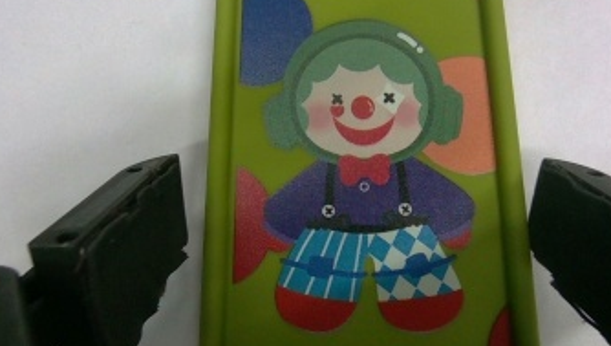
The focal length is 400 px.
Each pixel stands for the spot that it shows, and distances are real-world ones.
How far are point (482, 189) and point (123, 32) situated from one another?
111 mm

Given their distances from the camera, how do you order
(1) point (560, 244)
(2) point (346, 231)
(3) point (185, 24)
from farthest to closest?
(3) point (185, 24) → (2) point (346, 231) → (1) point (560, 244)

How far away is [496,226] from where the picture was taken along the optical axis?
3.64 inches

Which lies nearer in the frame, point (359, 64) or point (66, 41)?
point (359, 64)

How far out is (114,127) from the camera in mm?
115

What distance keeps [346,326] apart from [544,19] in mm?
100

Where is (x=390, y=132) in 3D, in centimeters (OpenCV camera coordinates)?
(2.1, -1.0, 9.7)

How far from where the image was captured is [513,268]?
0.298 feet

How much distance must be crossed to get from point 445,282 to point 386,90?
4.8 cm

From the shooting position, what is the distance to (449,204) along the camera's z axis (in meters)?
0.094

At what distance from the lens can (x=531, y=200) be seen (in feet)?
0.326

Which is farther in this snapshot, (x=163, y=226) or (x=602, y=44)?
(x=602, y=44)

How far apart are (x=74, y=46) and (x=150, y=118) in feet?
0.113

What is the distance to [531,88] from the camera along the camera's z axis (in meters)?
0.106

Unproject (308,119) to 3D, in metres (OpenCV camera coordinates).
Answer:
(0.001, -0.013, 0.100)

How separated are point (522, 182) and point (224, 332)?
8.0cm

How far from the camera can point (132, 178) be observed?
0.082 meters

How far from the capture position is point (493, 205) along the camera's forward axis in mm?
93

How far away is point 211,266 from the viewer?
9.6 centimetres

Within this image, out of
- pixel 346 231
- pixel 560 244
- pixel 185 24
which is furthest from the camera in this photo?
pixel 185 24

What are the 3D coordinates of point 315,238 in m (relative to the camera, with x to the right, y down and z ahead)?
(0.002, 0.016, 0.096)

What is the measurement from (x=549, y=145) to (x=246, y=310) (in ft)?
0.292
